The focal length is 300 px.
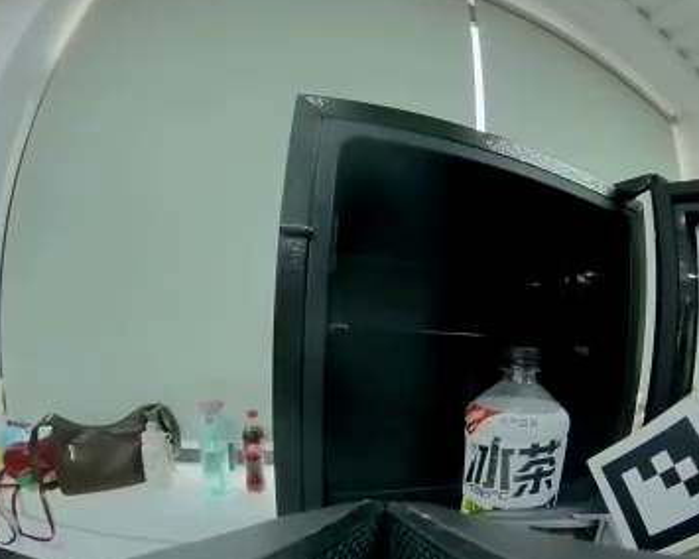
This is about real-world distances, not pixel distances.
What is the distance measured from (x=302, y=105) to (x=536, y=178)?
201 millimetres

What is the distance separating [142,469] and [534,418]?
1.025 meters

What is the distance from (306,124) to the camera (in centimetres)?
21.8

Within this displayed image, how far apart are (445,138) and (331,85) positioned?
993 millimetres

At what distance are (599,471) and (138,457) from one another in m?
1.053

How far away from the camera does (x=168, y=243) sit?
2.891 feet

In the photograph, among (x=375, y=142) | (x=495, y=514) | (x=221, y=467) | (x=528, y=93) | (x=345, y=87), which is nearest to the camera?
(x=495, y=514)

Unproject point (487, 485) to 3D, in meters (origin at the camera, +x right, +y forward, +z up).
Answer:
(0.101, 0.169, -0.149)

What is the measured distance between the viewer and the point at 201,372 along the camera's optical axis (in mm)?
843

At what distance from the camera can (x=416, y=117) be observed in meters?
0.230

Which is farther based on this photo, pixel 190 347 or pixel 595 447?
pixel 190 347

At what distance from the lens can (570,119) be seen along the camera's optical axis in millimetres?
1194

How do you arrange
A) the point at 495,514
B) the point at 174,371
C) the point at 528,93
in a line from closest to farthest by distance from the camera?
the point at 495,514, the point at 174,371, the point at 528,93

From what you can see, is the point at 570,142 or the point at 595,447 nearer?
the point at 595,447

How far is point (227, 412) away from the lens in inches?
32.88

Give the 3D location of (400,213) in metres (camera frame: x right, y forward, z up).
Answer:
(0.052, 0.309, 0.069)

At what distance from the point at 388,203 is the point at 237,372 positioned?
0.767 m

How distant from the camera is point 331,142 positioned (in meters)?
0.218

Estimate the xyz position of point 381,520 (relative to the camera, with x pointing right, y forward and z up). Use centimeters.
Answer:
(1.0, 8.3, -8.5)

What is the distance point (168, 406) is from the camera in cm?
81.2

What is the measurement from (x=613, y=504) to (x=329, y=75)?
1282 millimetres

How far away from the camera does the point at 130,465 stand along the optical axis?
671 mm

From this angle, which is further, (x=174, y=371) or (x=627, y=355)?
(x=174, y=371)
